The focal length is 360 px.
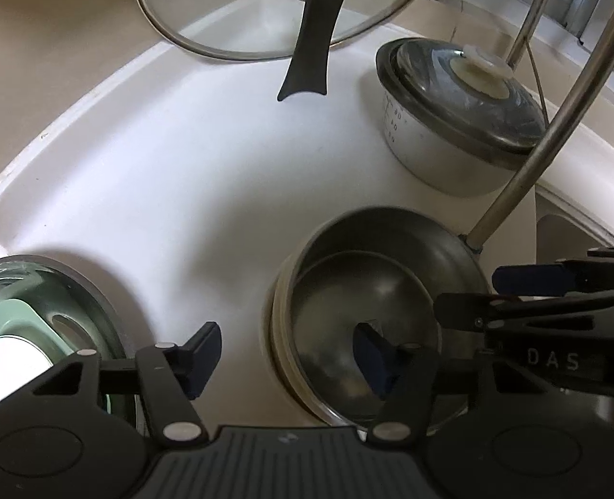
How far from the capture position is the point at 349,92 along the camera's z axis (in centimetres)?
39.9

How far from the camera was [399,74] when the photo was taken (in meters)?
0.28

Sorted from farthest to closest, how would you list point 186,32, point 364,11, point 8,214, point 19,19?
point 364,11 > point 186,32 > point 8,214 > point 19,19

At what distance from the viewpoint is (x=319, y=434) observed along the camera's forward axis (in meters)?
0.06

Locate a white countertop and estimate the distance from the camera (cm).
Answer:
[181,207], 28.2 cm

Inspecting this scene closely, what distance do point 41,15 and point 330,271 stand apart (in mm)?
282

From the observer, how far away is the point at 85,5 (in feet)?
0.66

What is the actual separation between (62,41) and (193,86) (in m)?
0.18

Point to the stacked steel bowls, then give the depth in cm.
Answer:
(373, 303), 19.6 cm

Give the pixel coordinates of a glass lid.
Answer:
(249,1)

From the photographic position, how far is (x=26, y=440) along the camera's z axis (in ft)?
0.15

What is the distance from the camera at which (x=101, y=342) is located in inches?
7.58

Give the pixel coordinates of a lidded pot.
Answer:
(455, 116)

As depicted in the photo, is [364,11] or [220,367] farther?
[364,11]

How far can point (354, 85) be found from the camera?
1.345 feet

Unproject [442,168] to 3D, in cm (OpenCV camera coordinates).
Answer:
(12.4, -7.3, 30.5)

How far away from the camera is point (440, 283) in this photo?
189 millimetres

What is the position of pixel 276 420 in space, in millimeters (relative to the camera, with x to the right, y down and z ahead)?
(-18, 110, 211)

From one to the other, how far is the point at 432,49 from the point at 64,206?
38.0 centimetres

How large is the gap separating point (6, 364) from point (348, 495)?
9.97 inches

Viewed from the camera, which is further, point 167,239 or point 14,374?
point 167,239
